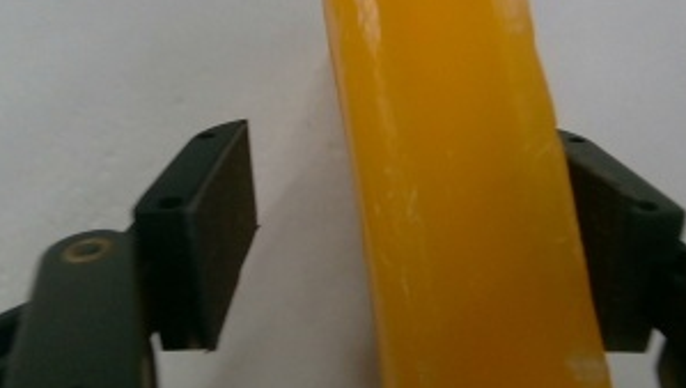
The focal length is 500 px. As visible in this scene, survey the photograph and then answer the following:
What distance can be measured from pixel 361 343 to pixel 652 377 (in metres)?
0.08

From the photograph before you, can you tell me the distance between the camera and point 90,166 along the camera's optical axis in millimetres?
134

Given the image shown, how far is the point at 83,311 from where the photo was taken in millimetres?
64

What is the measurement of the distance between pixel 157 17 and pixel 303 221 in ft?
0.23

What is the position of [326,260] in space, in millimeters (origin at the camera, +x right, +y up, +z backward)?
(-4, -17, -132)

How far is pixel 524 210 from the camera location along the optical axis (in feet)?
0.21

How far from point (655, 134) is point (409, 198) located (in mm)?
105

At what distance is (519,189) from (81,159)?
0.382 feet

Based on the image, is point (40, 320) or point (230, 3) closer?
point (40, 320)

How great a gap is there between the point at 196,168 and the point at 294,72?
0.06 meters

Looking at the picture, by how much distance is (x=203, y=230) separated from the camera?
0.261 feet

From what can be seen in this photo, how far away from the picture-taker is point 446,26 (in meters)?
0.07

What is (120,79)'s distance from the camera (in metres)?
0.14

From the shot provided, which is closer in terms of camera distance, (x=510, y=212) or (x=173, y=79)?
(x=510, y=212)

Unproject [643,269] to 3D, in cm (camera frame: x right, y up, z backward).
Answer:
(4.7, -1.2, -7.7)

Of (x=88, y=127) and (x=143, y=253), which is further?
(x=88, y=127)

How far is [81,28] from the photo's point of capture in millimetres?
139

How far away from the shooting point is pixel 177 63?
0.452 feet

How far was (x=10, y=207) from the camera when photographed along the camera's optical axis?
0.436ft

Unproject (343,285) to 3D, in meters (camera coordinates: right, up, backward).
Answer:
(0.000, -0.024, -0.131)

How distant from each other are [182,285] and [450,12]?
0.192 feet
